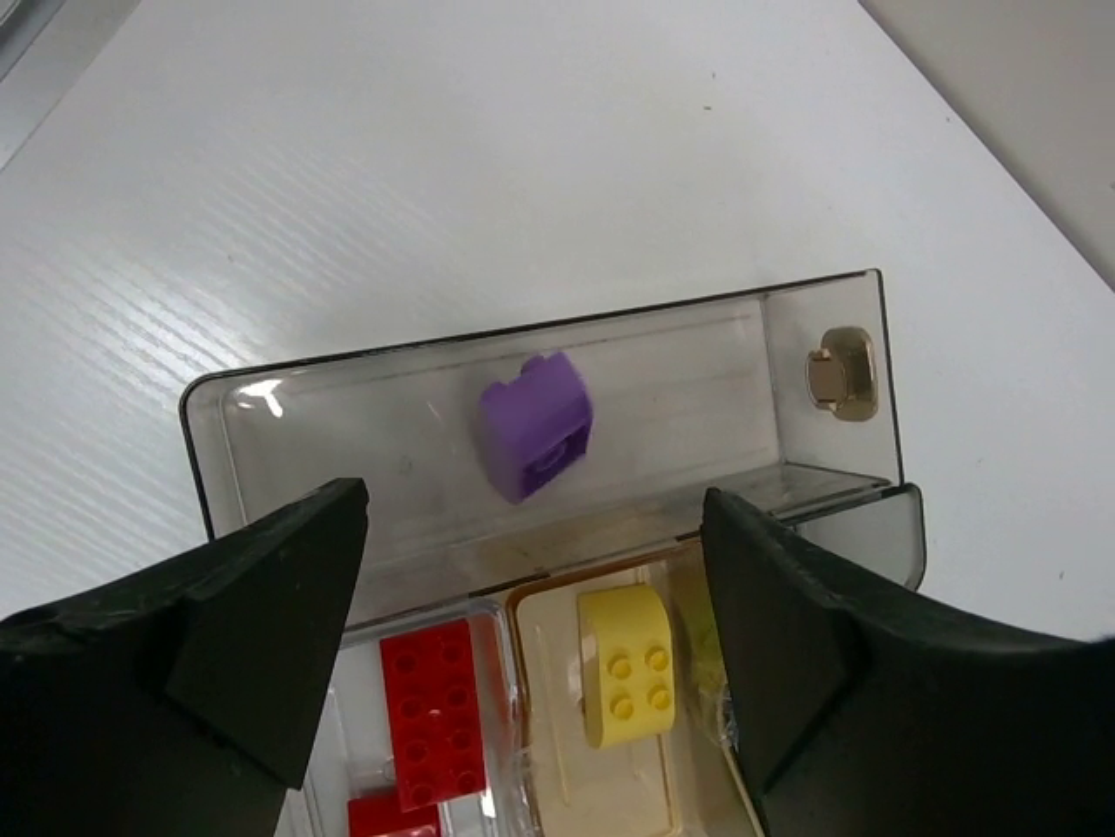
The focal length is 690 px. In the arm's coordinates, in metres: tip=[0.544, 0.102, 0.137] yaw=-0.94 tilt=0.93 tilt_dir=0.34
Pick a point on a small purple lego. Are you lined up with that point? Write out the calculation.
Small purple lego: pixel (535, 417)
Where the gripper would land if lowered straight down: (435, 466)
Error right in the picture ≈ 0.019 m
Error up in the picture ≈ 0.019 m
Picture right, in the arm's axes = (cos(yaw), sin(yaw)) = (cos(-0.94), sin(-0.94)) = (0.590, -0.808)
Picture up, in the arm's axes = (-sin(yaw), cos(yaw)) = (0.808, 0.590)
Move = error right × picture right + error up × picture up = 0.019 × (0.590, -0.808) + 0.019 × (0.808, 0.590) = (0.027, -0.004) m
New position = tip + move = (0.544, 0.102) + (0.027, -0.004) = (0.571, 0.098) m
Length of the move = √(0.027² + (-0.004)²) = 0.027 m
Lined up (within 0.02 m)? 0.027 ≥ 0.02, so no
